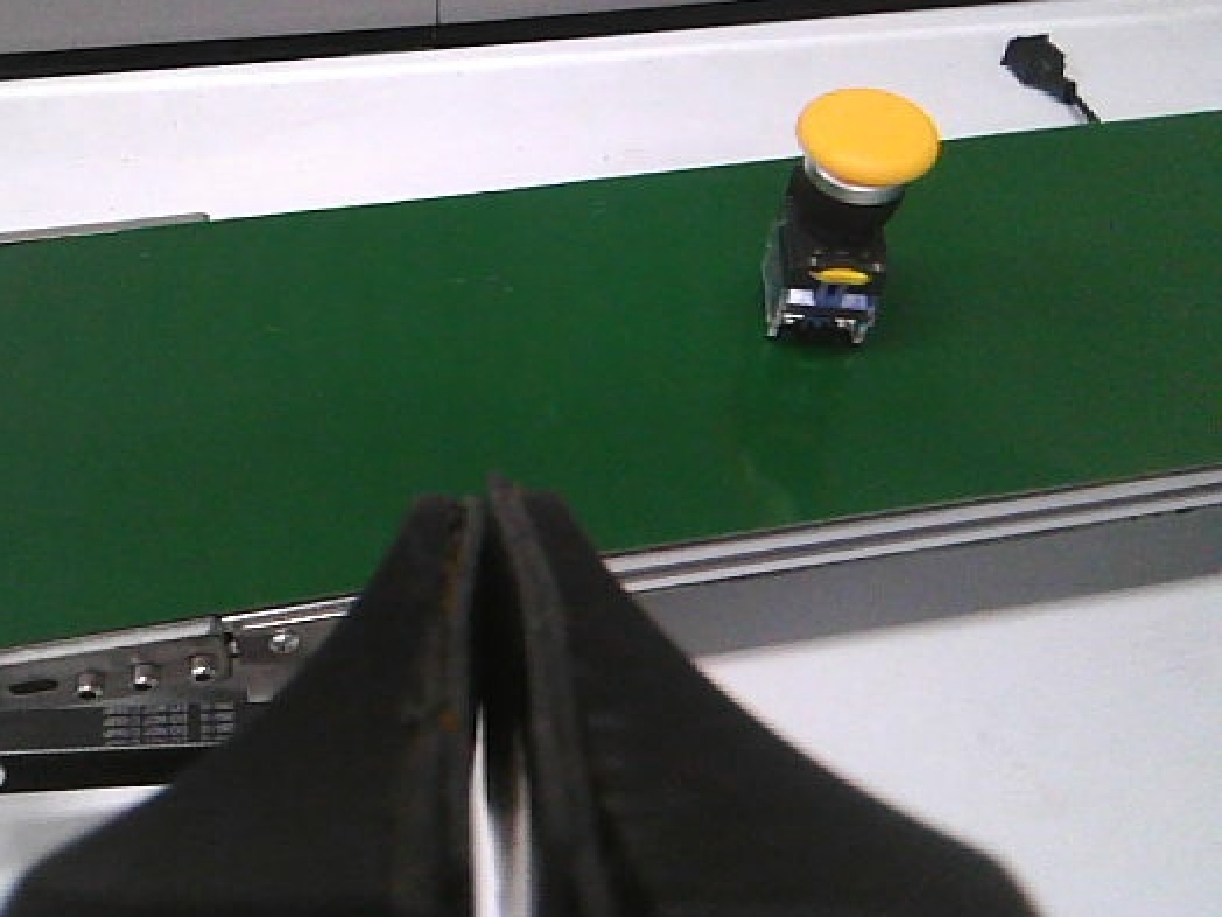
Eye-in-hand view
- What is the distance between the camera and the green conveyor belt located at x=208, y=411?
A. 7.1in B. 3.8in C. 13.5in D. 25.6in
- C
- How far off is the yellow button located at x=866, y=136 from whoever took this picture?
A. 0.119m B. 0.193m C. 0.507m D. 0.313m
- D
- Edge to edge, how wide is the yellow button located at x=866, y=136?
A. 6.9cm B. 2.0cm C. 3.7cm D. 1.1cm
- C
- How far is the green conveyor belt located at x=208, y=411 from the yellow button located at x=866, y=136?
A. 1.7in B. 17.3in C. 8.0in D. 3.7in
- C
